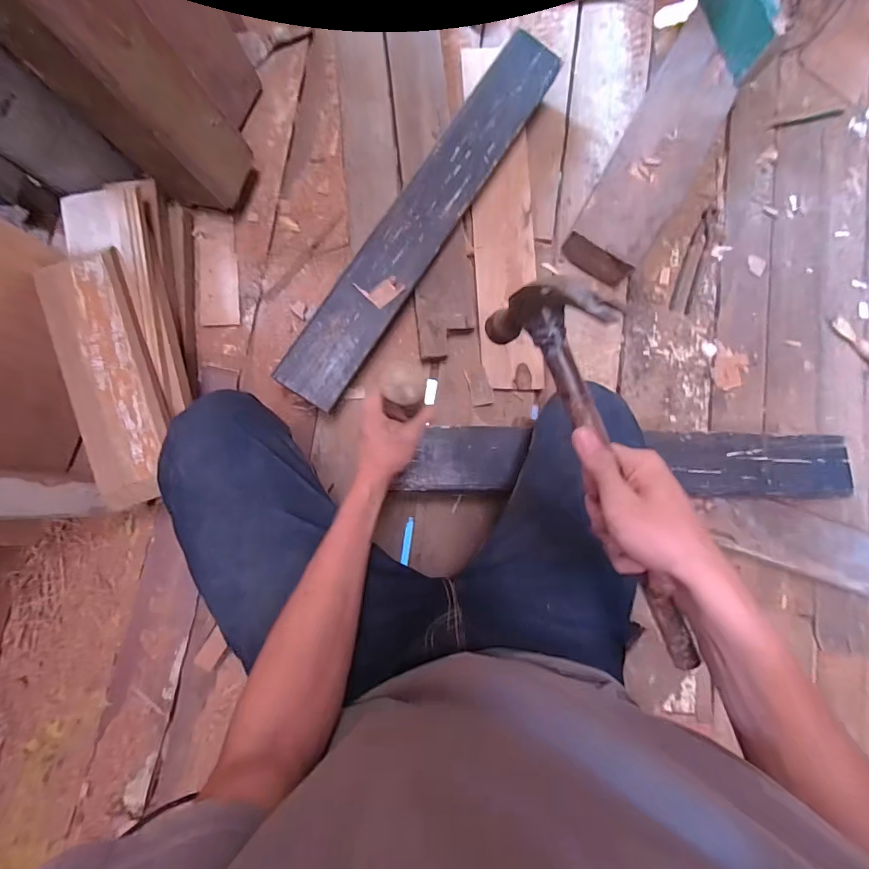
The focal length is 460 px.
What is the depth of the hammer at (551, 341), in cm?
33.5
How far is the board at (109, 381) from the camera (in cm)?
60.6
